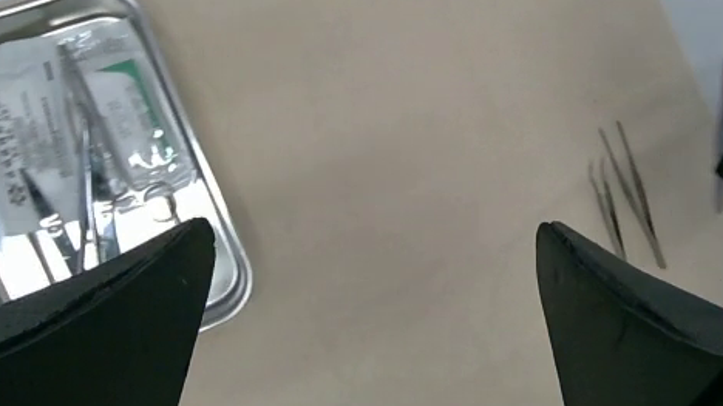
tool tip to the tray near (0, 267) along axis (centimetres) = 11.4
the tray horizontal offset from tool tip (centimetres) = left 26.1
